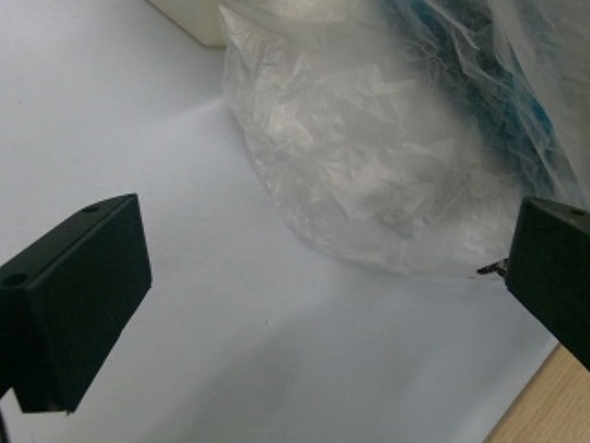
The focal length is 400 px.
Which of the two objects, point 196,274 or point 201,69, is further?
point 201,69

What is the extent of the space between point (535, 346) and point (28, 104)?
0.276 meters

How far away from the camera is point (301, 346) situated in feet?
0.500

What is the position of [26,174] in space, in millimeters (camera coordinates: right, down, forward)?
(-127, -22, 190)

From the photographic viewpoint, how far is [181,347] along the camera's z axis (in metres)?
0.147

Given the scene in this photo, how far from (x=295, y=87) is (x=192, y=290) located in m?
0.103

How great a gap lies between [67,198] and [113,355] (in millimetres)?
81

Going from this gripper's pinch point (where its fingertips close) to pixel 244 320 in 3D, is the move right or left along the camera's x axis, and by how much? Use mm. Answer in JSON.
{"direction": "left", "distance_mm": 26}

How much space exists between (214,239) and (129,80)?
0.126m

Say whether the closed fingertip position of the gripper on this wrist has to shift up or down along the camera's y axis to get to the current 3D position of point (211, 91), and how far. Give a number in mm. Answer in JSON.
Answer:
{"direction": "up", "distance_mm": 73}

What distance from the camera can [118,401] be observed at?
134mm

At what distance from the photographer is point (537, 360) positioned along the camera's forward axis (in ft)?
0.521

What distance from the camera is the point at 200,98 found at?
23.2cm

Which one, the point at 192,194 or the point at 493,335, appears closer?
the point at 493,335

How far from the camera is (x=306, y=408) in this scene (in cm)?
13.9

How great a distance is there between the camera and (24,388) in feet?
0.218

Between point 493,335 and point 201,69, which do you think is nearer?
point 493,335

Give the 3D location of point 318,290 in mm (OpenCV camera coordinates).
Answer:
(10, 29, 167)

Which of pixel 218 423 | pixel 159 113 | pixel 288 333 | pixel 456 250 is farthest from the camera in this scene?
pixel 159 113

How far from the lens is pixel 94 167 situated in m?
0.196

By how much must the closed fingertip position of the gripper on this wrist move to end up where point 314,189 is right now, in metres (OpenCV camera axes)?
(0.003, -0.011, 0.084)

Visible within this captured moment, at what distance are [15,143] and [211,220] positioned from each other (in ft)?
0.363

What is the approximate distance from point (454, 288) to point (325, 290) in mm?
57

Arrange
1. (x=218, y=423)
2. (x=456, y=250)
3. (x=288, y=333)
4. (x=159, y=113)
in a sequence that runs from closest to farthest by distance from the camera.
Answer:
(x=218, y=423) < (x=288, y=333) < (x=456, y=250) < (x=159, y=113)

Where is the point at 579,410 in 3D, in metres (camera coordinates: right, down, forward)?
(0.115, 0.077, 0.159)

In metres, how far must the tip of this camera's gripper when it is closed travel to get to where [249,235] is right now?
0.077

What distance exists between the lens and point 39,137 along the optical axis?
0.671 feet
